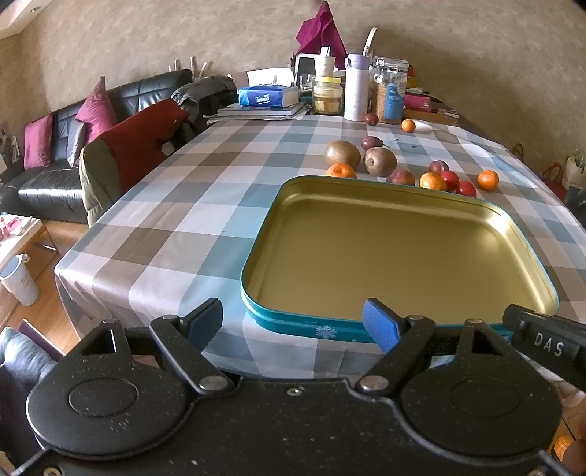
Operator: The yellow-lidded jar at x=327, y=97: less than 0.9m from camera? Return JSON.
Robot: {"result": true}
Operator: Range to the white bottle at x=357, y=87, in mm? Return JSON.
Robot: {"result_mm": 624}
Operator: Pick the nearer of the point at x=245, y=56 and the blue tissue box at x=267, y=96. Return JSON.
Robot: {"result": "blue tissue box at x=267, y=96"}
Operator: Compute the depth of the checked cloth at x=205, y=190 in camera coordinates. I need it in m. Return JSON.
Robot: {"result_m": 0.390}
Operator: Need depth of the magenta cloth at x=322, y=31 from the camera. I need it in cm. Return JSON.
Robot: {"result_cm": 86.3}
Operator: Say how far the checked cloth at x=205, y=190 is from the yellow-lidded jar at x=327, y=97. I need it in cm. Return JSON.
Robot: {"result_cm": 50.3}
